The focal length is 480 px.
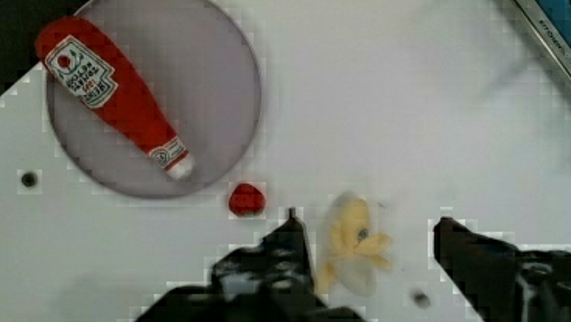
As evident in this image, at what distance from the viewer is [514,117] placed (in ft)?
1.871

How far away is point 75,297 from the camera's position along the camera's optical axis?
56.3 cm

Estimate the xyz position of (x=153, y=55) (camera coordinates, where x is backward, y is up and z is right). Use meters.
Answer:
(-0.558, 0.124, -0.155)

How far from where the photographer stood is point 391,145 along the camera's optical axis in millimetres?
567

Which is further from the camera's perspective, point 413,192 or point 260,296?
point 413,192

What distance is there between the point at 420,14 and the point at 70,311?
0.540 meters

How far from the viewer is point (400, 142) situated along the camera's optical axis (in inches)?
22.32

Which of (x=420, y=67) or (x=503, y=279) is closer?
(x=503, y=279)

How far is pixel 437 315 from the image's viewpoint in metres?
0.571

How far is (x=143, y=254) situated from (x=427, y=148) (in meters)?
0.355

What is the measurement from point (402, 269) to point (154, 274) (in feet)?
0.952

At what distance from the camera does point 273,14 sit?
565 mm

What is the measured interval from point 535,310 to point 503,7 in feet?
1.768

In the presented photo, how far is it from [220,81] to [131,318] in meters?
0.296

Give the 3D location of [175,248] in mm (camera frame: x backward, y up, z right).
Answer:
(-563, -102, -130)

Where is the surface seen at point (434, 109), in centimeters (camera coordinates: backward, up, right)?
(-56.8, 6.1, 17.6)

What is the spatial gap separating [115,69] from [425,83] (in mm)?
348

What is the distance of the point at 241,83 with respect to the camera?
1.852 feet

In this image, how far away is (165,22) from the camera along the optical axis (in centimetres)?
55.9

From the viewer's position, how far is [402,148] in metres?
0.567
